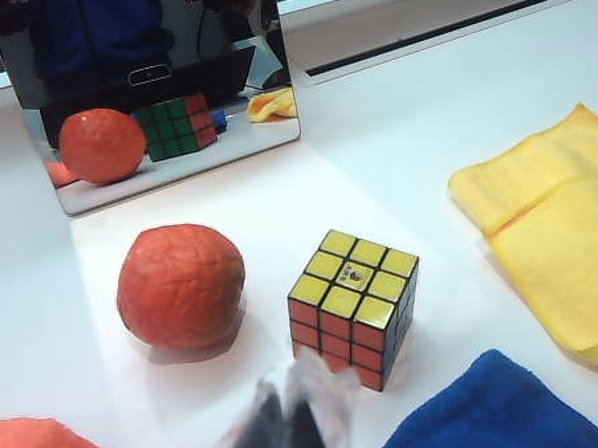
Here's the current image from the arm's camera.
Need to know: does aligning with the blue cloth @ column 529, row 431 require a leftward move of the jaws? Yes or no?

No.

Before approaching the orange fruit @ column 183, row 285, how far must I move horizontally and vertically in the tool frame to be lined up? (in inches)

It's 3.0 inches to the left and 4.8 inches down.

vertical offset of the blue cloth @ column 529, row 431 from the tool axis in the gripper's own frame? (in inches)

In gripper coordinates, the vertical correction needed to align with the blue cloth @ column 529, row 431 is 6.9 inches down.

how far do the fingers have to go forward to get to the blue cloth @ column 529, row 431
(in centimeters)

Roughly 14.0 centimeters ahead of the tips.

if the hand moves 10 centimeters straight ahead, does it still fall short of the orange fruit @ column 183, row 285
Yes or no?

Yes.

